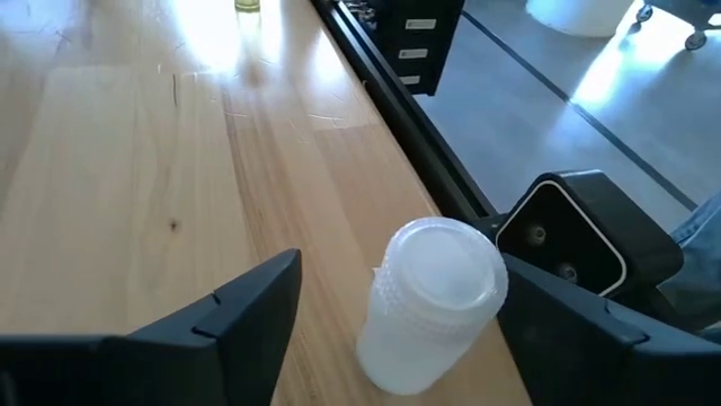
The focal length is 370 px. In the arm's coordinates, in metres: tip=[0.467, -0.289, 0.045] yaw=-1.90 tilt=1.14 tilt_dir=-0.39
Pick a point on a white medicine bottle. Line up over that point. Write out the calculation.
White medicine bottle: pixel (434, 305)
Going straight down, the gripper lands at: (397, 270)
Gap right in the picture: about 0.005 m
Gap up in the picture: about -0.018 m
Picture right, in the arm's axes = (cos(yaw), sin(yaw)) = (cos(-1.90), sin(-1.90)) = (-0.323, -0.946)
Picture up, in the arm's axes = (-sin(yaw), cos(yaw)) = (0.946, -0.323)
Move = gap right * picture right + gap up * picture up = 0.005 * (-0.323, -0.946) + (-0.018) * (0.946, -0.323) = (-0.019, 0.001) m
New position = tip + move = (0.467, -0.289) + (-0.019, 0.001) = (0.448, -0.288) m
Distance to move = sqrt((-0.019)^2 + 0.001^2) = 0.019 m
Already lined up (within 0.02 m)? 0.019 < 0.02, so yes
